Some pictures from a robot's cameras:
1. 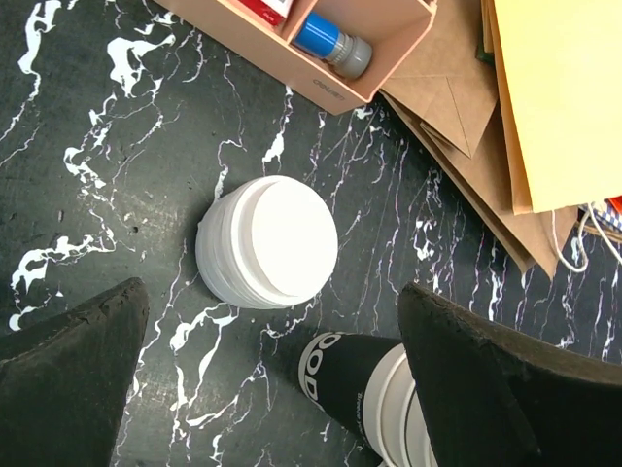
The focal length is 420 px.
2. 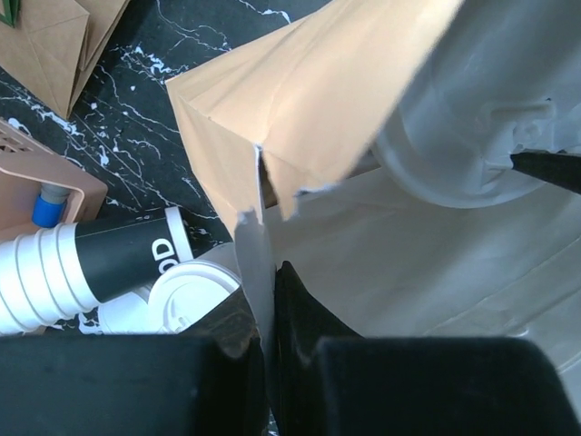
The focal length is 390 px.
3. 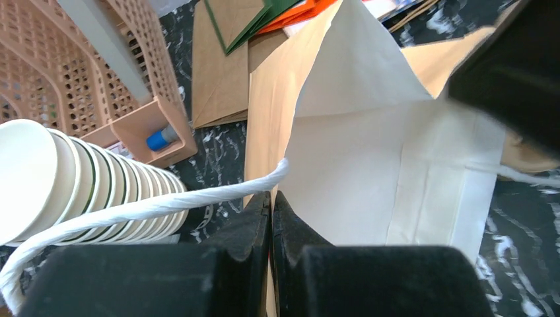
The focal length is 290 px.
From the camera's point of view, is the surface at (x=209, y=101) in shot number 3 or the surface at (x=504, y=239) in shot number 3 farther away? surface at (x=209, y=101) in shot number 3
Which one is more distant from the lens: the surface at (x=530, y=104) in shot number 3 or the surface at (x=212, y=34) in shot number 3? surface at (x=212, y=34) in shot number 3
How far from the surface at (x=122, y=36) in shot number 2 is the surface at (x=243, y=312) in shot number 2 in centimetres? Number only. 38.8
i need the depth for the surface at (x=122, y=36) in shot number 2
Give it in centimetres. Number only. 38.5
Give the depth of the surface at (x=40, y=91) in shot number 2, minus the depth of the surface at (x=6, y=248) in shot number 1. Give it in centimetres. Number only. 14.4
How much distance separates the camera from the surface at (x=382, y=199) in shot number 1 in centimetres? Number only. 40.5
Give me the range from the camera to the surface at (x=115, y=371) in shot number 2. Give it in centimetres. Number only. 3.1
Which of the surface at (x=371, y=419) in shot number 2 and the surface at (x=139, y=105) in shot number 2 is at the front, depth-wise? surface at (x=371, y=419) in shot number 2
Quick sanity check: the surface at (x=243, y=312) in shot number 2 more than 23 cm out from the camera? no
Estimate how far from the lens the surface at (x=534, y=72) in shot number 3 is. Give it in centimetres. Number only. 10.9
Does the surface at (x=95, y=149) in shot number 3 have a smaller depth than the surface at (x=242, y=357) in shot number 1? yes
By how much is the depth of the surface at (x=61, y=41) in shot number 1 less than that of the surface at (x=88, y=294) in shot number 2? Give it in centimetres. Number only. 8.6
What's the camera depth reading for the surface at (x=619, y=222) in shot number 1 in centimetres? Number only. 57.5
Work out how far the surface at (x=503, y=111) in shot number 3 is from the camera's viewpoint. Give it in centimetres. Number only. 12.7
